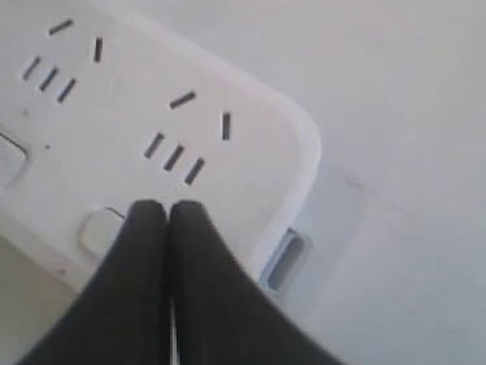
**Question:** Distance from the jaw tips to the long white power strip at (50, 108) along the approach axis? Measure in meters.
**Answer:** about 0.047 meters

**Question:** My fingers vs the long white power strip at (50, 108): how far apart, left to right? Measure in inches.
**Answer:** 1.0 inches to the left

